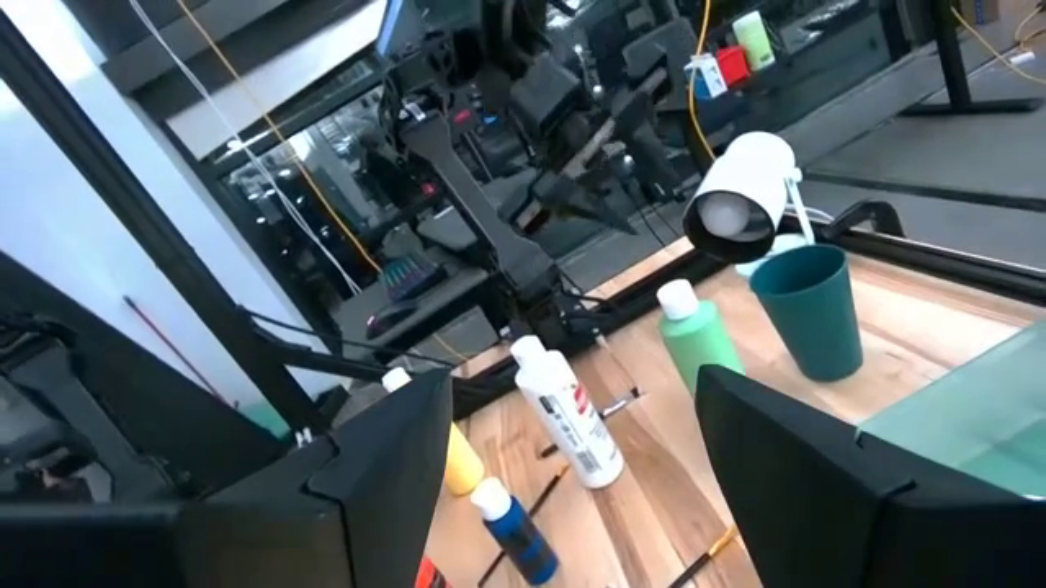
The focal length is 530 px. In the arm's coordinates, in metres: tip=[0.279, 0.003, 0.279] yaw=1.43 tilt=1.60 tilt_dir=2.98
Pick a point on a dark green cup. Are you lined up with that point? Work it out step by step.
Dark green cup: pixel (822, 296)
Going straight down, the gripper lands: below the picture
Gap right in the picture ≈ 0.153 m
Gap up in the picture ≈ 0.313 m
Picture right, in the arm's axes = (cos(yaw), sin(yaw)) = (cos(1.43), sin(1.43)) = (0.140, 0.990)
Picture up, in the arm's axes = (-sin(yaw), cos(yaw)) = (-0.990, 0.140)
Move = gap right · picture right + gap up · picture up = 0.153 · (0.140, 0.990) + 0.313 · (-0.990, 0.140) = (-0.288, 0.195) m
Target = tip + move = (0.279, 0.003) + (-0.288, 0.195) = (-0.009, 0.198) m
Distance to move = √((-0.288)² + 0.195²) = 0.348 m
Lined up (within 0.02 m)? 0.348 ≥ 0.02, so no
